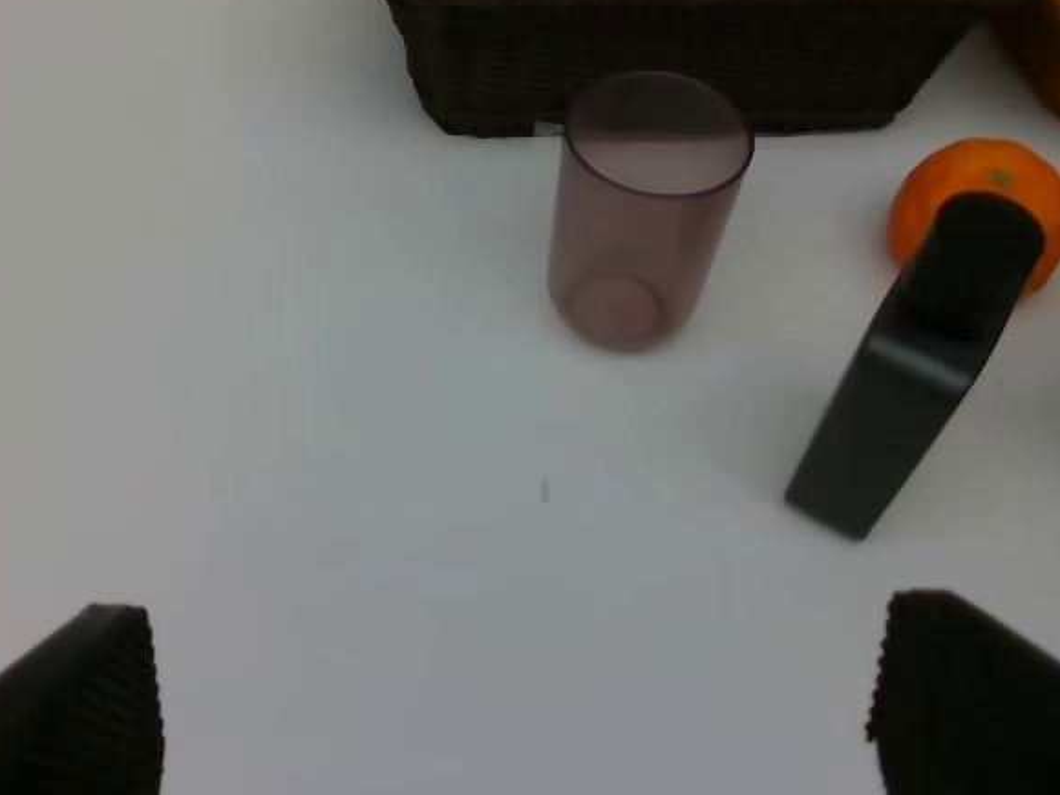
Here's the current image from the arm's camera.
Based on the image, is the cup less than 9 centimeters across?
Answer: yep
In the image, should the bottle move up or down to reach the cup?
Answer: up
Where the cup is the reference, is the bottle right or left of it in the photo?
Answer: right
